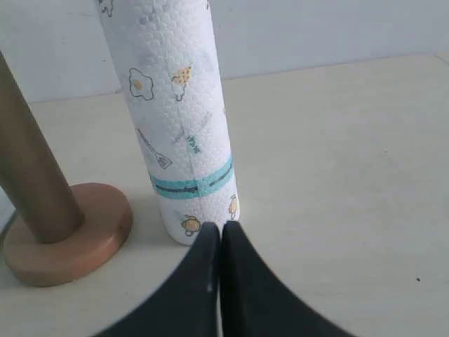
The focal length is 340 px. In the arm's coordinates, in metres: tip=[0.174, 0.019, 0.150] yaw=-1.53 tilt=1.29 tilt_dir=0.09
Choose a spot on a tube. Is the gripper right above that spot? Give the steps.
Tube: pixel (28, 175)
Spot straight below the gripper: below the image
Error right in the image ≈ -0.188 m
Error up in the image ≈ 0.162 m
Image right, in the arm's axes = (cos(yaw), sin(yaw)) = (cos(-1.53), sin(-1.53)) = (0.041, -0.999)
Image up, in the arm's axes = (-sin(yaw), cos(yaw)) = (0.999, 0.041)
Move = error right · image right + error up · image up = -0.188 · (0.041, -0.999) + 0.162 · (0.999, 0.041) = (0.154, 0.194) m
New position = tip + move = (0.174, 0.019) + (0.154, 0.194) = (0.328, 0.213) m
Distance to move = √(0.154² + 0.194²) = 0.248 m
Lined up (within 0.02 m)? 0.248 ≥ 0.02, so no
